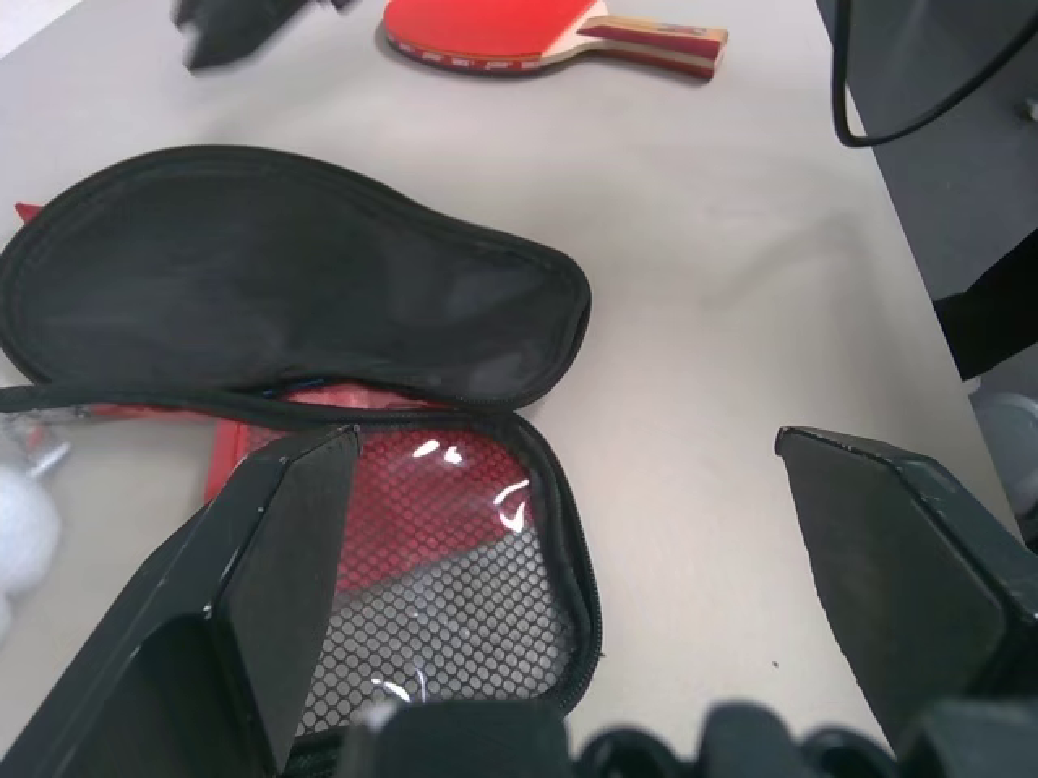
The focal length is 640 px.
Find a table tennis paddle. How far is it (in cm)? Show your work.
Location: (477, 36)
Endpoints: (386, 32), (725, 41)
Apparent size = √((725 - 386)² + (41 - 32)²) = 339 px
True size ≈ 24.4 cm
Distance from the camera = focal length · true size / apparent size = 640 · 24.4 / 339 = 46.1 cm
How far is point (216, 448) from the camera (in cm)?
25.7
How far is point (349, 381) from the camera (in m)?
0.276
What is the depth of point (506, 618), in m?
0.221
